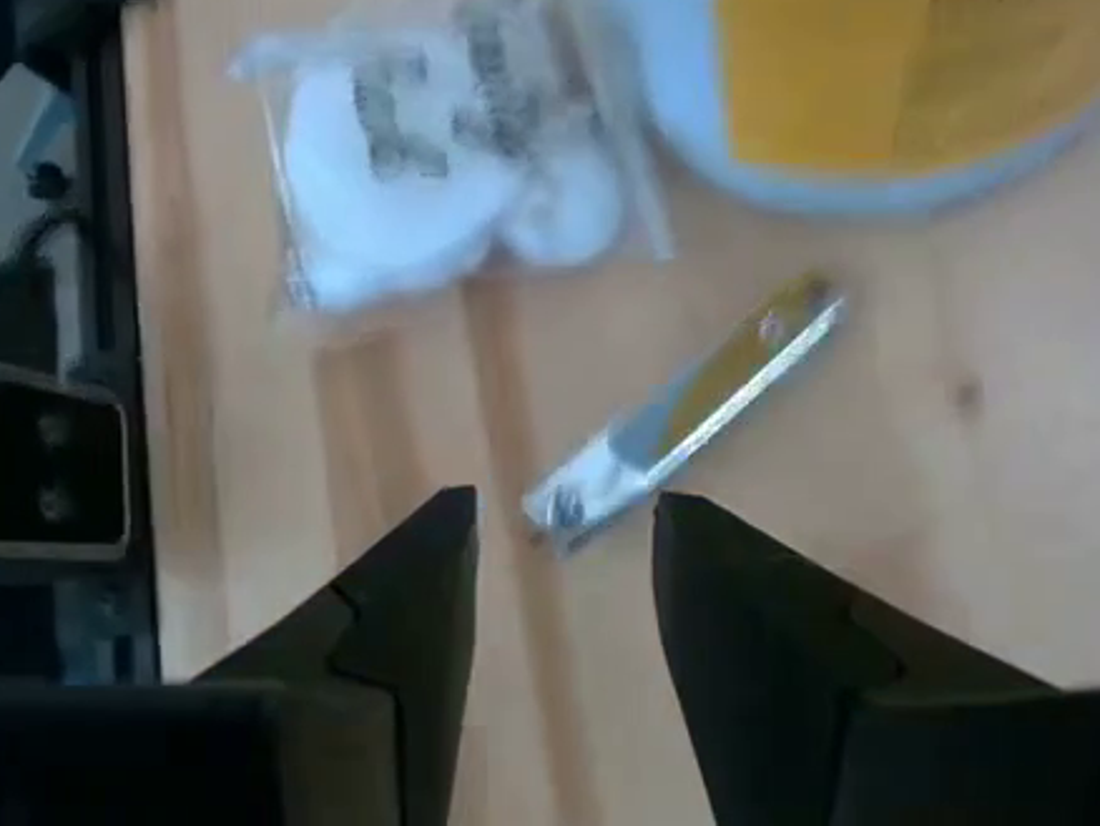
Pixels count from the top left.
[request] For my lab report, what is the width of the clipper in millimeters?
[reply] 15
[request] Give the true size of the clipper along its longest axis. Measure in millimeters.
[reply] 81
